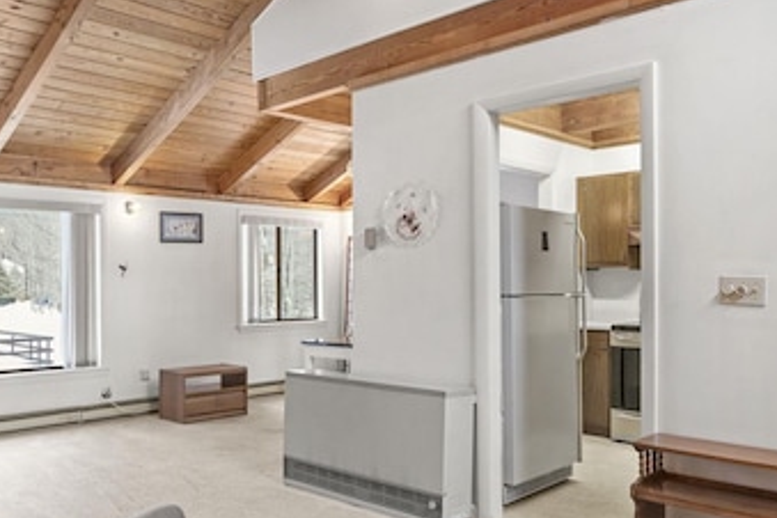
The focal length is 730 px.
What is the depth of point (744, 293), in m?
2.830
